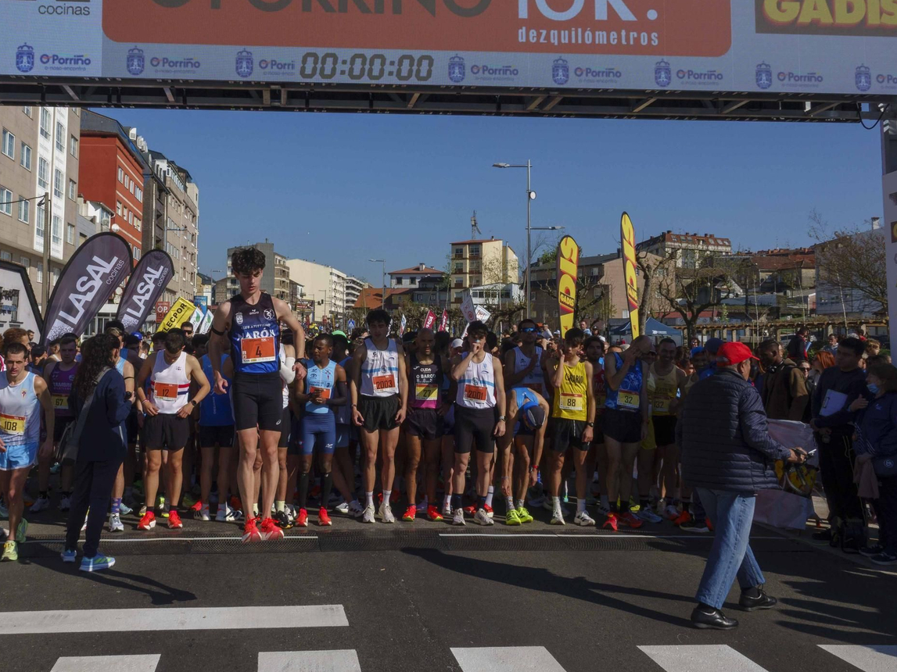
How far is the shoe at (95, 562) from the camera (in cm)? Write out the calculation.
Opposite edges: (79, 566), (115, 559)
Real span across the line of sight ≈ 26.0 cm
Apparent span = √((115 - 79)² + (566 - 559)²) = 37 px
Focal length ≈ 830 px
Depth = focal length × real span / apparent span = 830 × 26.0 / 37 = 583.2 cm
